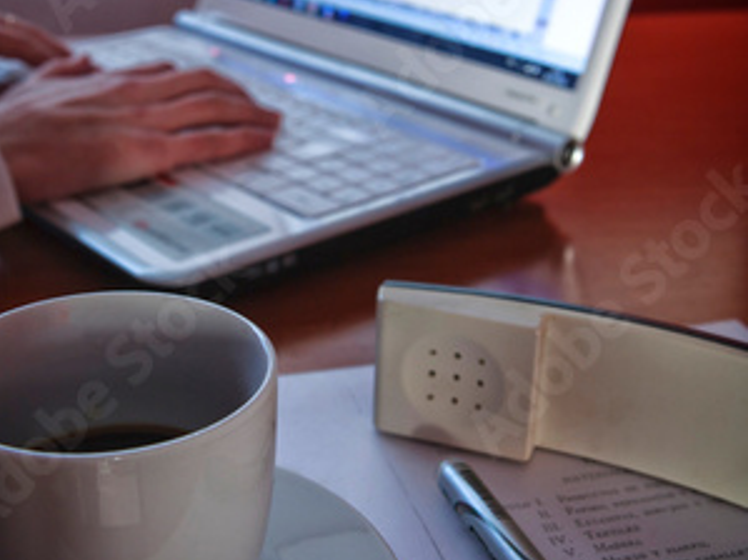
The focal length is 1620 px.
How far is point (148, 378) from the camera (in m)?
0.609
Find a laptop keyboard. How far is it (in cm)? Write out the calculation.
Position in the image: (323, 146)
Edges: (98, 56), (479, 166)
Size in pixels = √((479 - 98)² + (166 - 56)²) = 397 px
Actual size ≈ 21.5 cm
Distance from the camera = focal length · actual size / size in pixels = 1620 · 21.5 / 397 = 87.7 cm
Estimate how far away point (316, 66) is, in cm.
102.8
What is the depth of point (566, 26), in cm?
90.0
